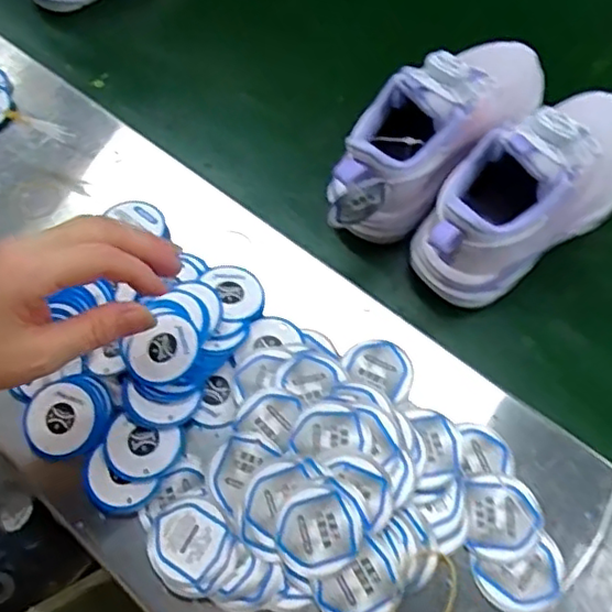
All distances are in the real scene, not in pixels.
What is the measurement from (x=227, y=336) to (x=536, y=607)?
0.758ft

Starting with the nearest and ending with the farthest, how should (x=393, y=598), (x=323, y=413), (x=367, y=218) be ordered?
(x=393, y=598), (x=323, y=413), (x=367, y=218)

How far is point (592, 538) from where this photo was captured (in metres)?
0.39

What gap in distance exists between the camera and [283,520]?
38.4cm

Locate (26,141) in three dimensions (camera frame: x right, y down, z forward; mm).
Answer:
(-221, -130, 506)

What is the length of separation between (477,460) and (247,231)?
0.22 m

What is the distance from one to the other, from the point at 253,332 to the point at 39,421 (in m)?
0.15

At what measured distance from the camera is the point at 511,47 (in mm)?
516

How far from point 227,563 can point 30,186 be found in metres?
0.31

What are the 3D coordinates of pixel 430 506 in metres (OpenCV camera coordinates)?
(0.071, 0.114, 0.391)

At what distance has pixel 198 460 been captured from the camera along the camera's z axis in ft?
1.35

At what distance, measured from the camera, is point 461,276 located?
0.45 m

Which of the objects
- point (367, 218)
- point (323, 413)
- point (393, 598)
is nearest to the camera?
point (393, 598)

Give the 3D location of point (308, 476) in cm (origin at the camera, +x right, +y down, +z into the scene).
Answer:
(0.1, 9.9, 39.2)

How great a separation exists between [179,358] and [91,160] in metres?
0.20

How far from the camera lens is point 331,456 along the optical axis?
15.71 inches

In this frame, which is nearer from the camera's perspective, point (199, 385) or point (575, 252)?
point (199, 385)

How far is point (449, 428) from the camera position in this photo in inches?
16.23

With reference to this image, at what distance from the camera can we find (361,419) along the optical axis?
408 millimetres

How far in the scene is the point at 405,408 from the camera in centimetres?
41.6

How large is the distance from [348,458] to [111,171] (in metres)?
0.28

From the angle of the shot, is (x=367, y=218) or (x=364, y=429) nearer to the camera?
(x=364, y=429)

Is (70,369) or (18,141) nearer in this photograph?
(70,369)
